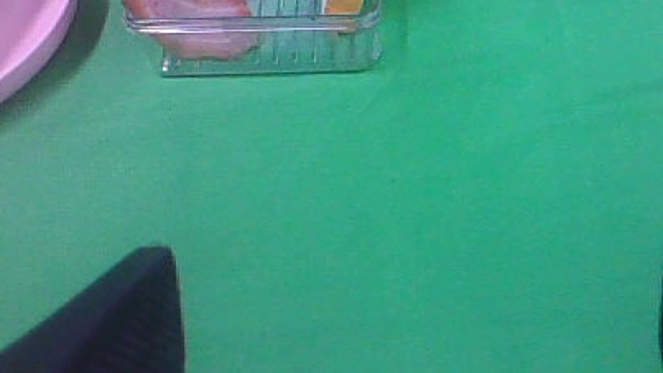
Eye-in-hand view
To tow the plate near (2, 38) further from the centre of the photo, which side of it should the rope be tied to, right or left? left
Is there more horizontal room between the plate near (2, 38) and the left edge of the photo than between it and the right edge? no
